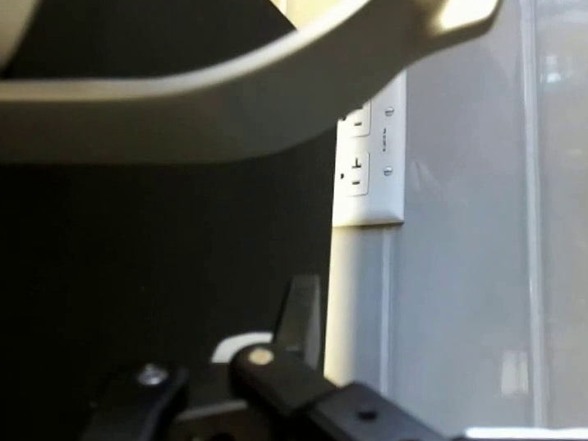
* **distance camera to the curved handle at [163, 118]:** 11.2 cm
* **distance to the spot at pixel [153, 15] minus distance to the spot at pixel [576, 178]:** -16.1 cm
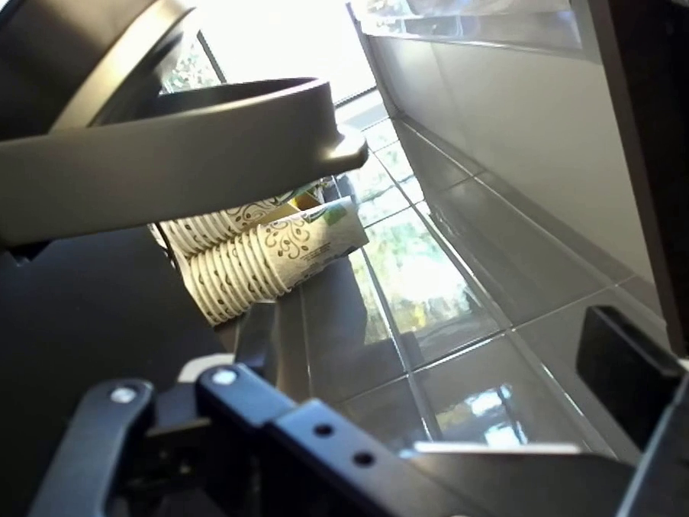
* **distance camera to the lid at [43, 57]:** 16.8 cm
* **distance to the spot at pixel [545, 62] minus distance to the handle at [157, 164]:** 30.9 cm
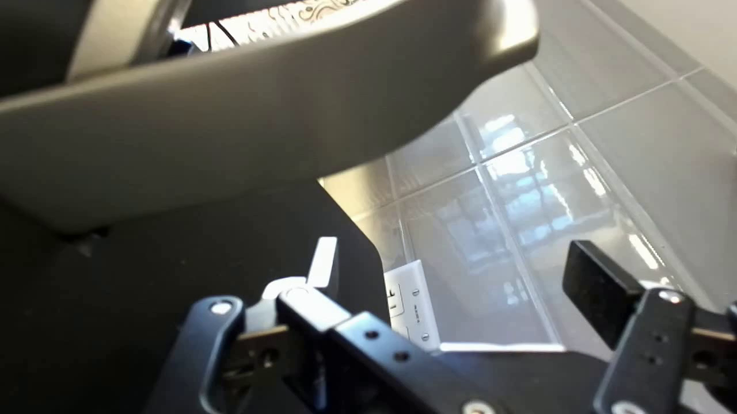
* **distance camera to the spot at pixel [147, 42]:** 7.5 cm
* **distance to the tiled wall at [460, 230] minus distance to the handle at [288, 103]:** 36.0 cm
